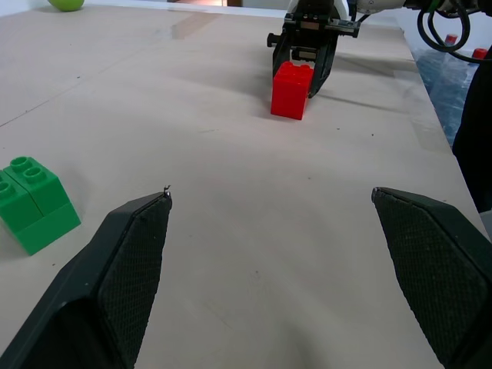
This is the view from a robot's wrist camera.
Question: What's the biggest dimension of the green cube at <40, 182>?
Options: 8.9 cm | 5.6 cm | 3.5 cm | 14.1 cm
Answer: 3.5 cm

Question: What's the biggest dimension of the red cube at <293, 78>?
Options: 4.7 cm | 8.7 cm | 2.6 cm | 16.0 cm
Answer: 4.7 cm

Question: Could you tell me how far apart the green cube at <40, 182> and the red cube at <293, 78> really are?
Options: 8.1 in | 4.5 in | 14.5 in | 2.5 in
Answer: 8.1 in

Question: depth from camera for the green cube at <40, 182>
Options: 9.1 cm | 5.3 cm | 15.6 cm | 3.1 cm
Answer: 15.6 cm

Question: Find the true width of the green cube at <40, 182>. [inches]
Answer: 0.6 in

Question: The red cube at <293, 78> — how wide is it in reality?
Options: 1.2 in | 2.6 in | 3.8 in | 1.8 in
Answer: 1.2 in

